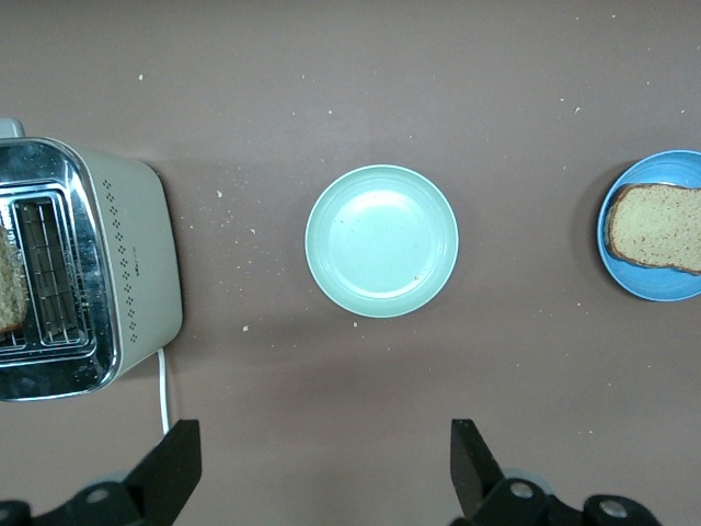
Input: To keep the toaster in view, which half of the photo should you cover, the left or right?
1: left
2: right
Output: 2
Input: Should a planner that only sees the left half of the picture be able to grasp the toaster?
1: no
2: yes
Output: 2
